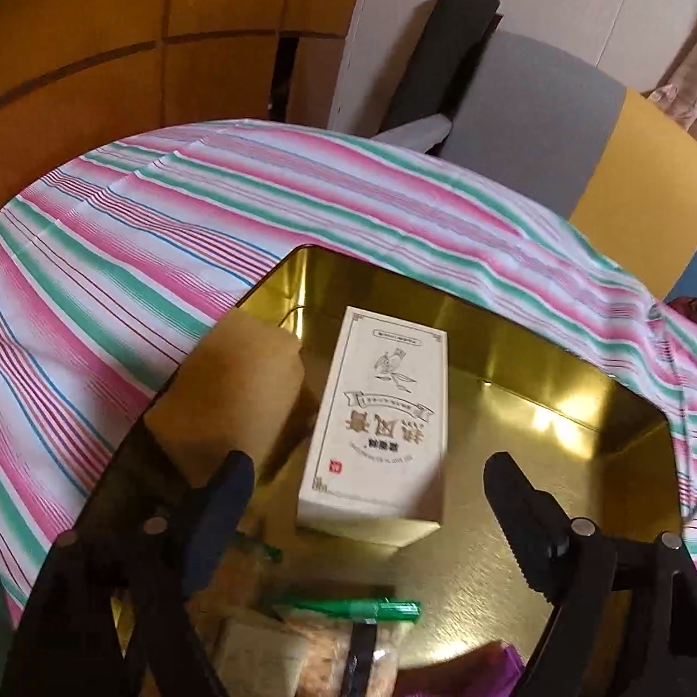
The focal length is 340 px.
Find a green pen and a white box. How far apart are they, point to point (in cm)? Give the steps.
Green pen: at (379, 610), depth ≈ 10.8 cm
White box: at (382, 412), depth ≈ 13.1 cm
Difference across the image ≈ 7.8 cm
Depth difference = 13.1 - 10.8 = 2.3 cm
Distance = sqrt(difference across the image^2 + depth difference^2) = sqrt(7.8^2 + 2.3^2) = 8.1 cm
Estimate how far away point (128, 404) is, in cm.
15.6
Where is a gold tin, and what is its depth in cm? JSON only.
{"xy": [566, 418], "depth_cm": 21.3}
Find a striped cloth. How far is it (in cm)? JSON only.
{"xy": [108, 284], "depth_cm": 19.8}
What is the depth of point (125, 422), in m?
0.150
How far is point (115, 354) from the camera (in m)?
0.170
